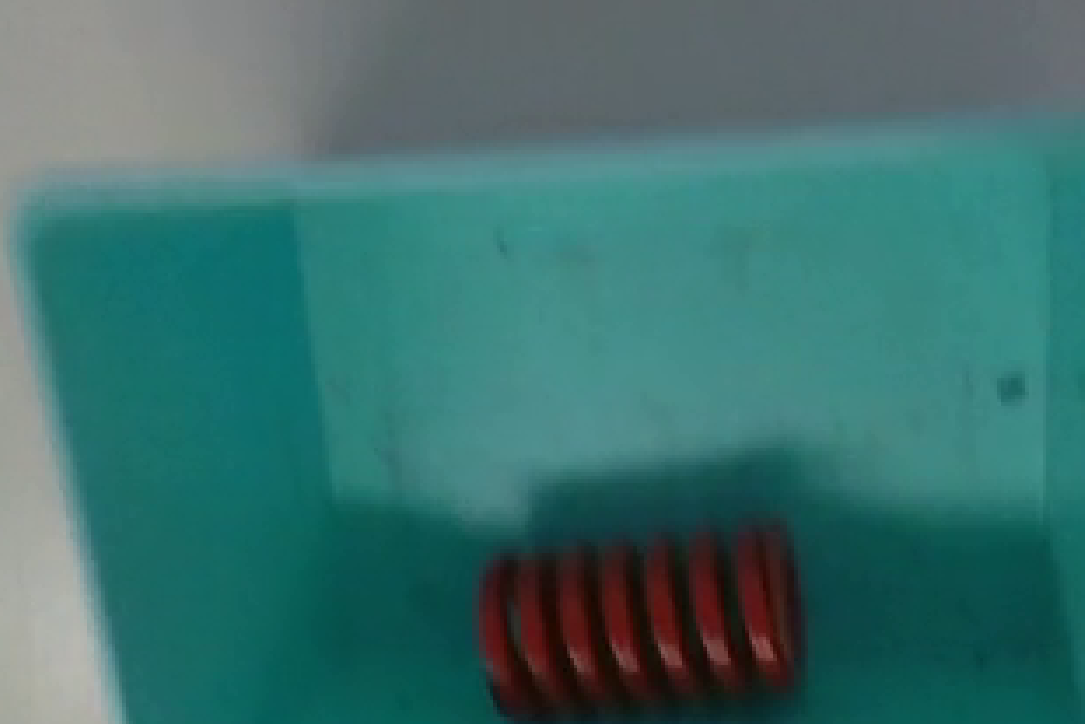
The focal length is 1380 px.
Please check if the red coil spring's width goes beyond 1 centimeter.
yes

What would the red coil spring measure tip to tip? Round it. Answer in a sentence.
My estimate is 5 centimeters.

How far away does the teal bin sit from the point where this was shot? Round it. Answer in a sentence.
The camera is 25 centimeters from the teal bin.

